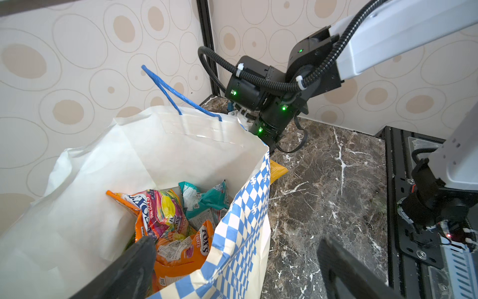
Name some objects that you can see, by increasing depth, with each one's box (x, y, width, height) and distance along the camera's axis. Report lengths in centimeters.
1. blue checkered paper bag: [0, 106, 270, 193]; 23.6 cm
2. orange candy bag: [153, 220, 61, 72]; 24.8 cm
3. orange candy bag: [107, 189, 89, 52]; 32.4 cm
4. teal snack packet: [179, 180, 50, 40]; 36.4 cm

